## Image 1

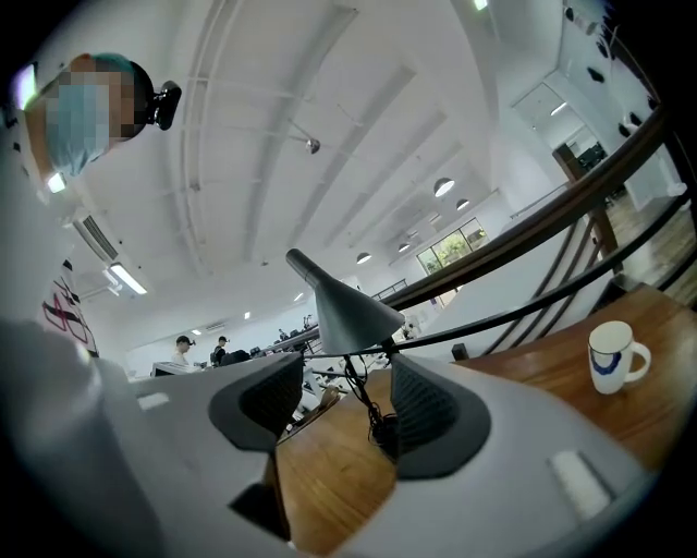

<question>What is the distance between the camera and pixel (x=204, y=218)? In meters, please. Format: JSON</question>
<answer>{"answer_m": 2.75}</answer>
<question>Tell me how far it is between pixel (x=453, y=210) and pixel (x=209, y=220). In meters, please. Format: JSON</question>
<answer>{"answer_m": 8.47}</answer>
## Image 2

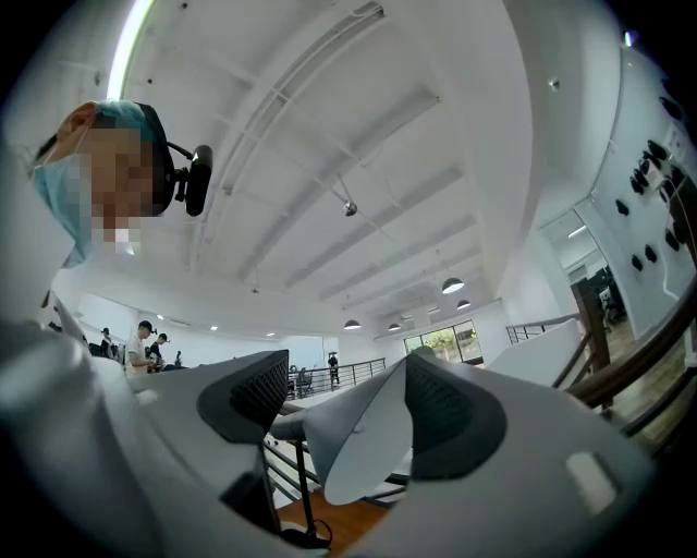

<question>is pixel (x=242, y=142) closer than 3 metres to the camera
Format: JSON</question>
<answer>{"answer": true}</answer>
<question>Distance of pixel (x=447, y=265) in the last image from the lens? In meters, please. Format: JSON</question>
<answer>{"answer_m": 4.90}</answer>
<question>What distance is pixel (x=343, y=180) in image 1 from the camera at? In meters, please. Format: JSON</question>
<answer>{"answer_m": 3.94}</answer>
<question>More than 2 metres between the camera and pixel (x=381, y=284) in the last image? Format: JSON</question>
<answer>{"answer": true}</answer>
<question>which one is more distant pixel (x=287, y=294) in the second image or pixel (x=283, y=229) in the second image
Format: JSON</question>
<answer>{"answer": "pixel (x=287, y=294) in the second image"}</answer>
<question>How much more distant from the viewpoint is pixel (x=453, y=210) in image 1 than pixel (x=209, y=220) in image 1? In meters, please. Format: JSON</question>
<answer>{"answer_m": 3.08}</answer>
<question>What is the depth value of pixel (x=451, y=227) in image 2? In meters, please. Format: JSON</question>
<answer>{"answer_m": 3.90}</answer>
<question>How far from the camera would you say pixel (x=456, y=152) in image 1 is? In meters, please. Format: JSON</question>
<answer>{"answer_m": 3.84}</answer>
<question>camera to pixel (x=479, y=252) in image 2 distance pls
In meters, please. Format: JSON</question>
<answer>{"answer_m": 4.44}</answer>
